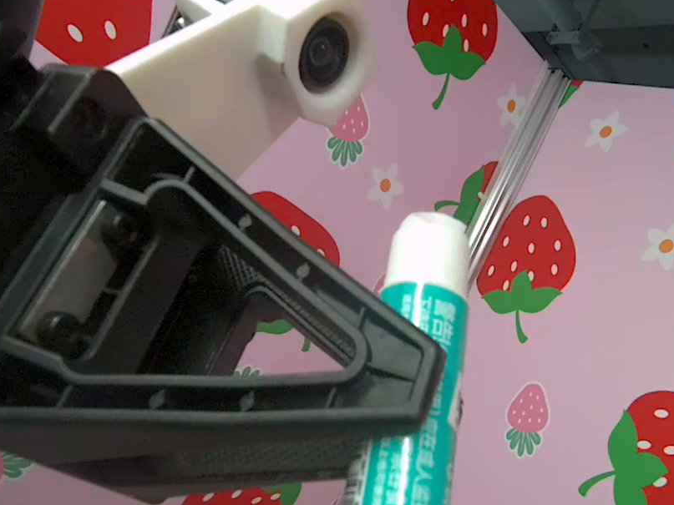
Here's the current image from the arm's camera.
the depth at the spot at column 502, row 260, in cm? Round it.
About 84 cm.

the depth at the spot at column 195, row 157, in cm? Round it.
About 12 cm.

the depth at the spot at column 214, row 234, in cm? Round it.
About 12 cm.

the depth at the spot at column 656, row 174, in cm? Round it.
About 71 cm.

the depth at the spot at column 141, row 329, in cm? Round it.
About 11 cm.

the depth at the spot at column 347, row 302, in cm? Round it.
About 11 cm.

